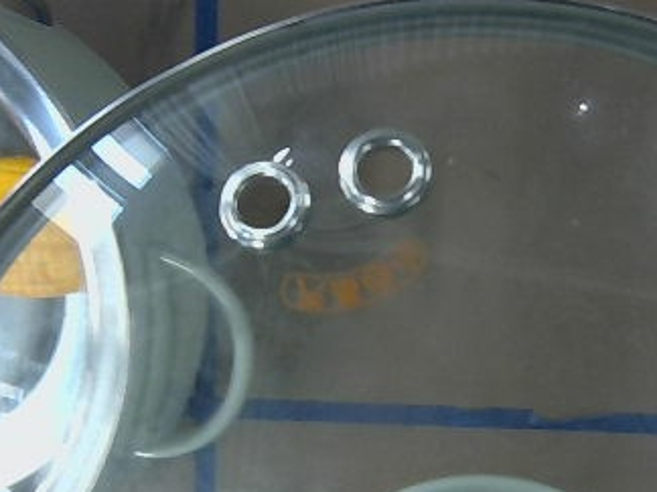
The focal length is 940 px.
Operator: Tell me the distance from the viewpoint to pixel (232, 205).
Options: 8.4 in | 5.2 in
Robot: 8.4 in
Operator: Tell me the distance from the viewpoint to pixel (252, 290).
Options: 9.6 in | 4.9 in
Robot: 9.6 in
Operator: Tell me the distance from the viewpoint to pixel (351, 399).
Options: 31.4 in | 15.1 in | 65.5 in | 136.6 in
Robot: 15.1 in
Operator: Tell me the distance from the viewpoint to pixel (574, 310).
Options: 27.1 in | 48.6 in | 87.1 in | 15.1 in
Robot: 15.1 in
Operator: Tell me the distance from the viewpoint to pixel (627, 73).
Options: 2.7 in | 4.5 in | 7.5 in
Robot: 7.5 in
